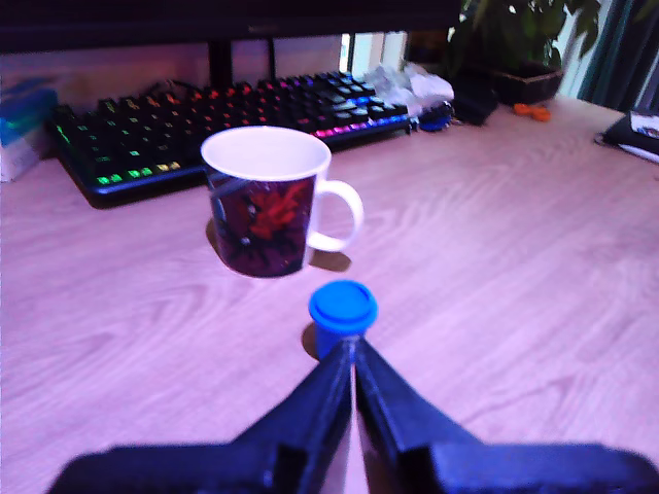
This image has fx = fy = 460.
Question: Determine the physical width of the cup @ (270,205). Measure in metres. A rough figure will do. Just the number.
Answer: 0.09

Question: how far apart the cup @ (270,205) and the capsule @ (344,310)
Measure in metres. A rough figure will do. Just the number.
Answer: 0.08

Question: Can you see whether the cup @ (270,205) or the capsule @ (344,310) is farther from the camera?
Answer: cup

